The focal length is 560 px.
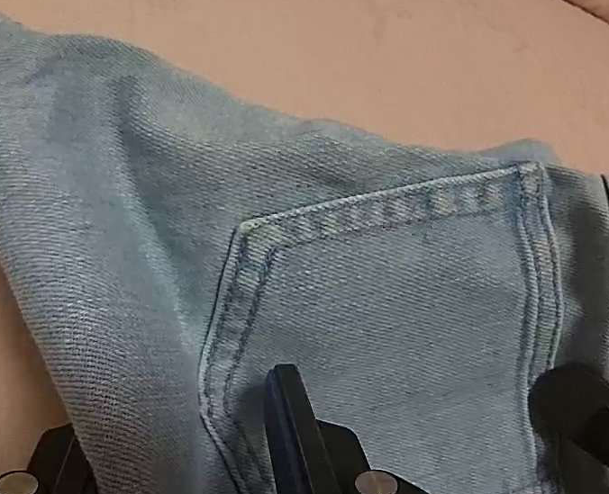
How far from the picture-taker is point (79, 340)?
11.0cm

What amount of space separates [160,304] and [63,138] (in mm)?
51

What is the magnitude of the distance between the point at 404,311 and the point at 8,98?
0.13 metres

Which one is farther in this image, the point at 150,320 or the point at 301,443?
the point at 150,320

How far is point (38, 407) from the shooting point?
186 mm

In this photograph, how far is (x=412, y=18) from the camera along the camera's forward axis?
1.580 feet

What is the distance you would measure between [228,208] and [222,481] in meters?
0.07

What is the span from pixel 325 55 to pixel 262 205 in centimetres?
25.9

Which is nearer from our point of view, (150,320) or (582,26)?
(150,320)

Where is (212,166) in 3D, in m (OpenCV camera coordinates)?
(-0.026, -0.023, 0.155)

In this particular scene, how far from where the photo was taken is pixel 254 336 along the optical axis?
153 millimetres

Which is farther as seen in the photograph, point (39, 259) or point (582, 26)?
point (582, 26)

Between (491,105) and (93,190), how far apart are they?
40.3cm

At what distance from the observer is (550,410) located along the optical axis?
185 millimetres

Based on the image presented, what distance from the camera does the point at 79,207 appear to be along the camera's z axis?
126mm

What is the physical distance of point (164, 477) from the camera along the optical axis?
10.8 cm

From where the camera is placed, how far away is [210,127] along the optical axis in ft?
0.52

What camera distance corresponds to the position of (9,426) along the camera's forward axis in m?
0.18

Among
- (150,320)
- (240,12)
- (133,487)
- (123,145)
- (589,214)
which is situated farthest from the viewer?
(240,12)

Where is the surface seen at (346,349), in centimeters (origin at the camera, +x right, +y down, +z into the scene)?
(1.3, 3.1, 16.6)

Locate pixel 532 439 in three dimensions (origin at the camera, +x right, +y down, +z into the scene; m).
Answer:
(0.090, 0.073, 0.194)

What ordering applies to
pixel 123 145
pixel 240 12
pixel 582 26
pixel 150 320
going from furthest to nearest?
pixel 582 26
pixel 240 12
pixel 123 145
pixel 150 320

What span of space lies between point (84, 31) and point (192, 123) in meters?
0.20
